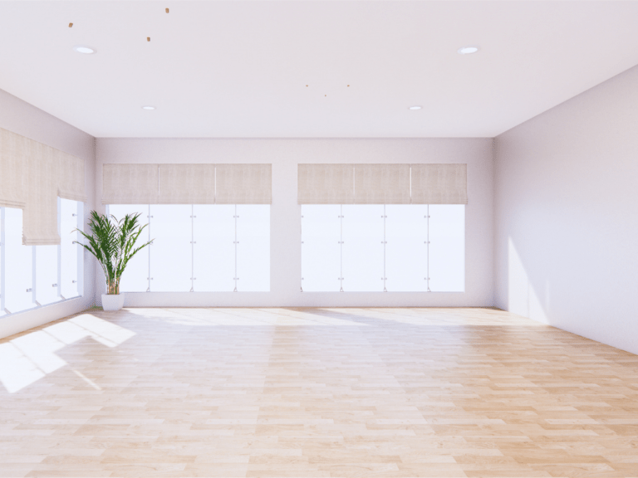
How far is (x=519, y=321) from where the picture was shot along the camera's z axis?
6777 mm

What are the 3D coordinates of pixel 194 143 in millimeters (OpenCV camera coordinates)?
(-2374, -1813, 7767)

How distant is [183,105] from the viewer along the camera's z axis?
19.1ft

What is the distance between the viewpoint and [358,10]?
3.46 meters

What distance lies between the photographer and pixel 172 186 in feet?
25.5

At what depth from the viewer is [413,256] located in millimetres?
8258

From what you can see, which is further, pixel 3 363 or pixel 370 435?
pixel 3 363

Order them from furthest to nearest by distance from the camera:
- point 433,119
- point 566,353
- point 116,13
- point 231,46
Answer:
point 433,119, point 566,353, point 231,46, point 116,13

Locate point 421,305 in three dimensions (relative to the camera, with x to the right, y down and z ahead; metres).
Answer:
(1.94, 1.28, 8.06)

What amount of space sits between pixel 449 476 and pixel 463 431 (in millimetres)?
596

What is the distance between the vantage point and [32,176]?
583cm

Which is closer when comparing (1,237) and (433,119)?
(1,237)

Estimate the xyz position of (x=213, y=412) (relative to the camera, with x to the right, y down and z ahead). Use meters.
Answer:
(-0.81, 1.31, 3.10)

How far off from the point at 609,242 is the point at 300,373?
13.4ft

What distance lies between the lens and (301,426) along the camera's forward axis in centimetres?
292

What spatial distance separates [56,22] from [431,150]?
640 centimetres

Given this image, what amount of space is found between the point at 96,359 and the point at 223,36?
3584 millimetres

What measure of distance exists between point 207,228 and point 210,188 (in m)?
0.79

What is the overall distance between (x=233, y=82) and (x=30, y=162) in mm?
3362

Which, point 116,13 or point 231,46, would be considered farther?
point 231,46

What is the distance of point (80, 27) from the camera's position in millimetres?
3577

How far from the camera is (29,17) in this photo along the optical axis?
3379mm

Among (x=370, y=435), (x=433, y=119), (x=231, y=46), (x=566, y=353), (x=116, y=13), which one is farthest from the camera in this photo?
(x=433, y=119)
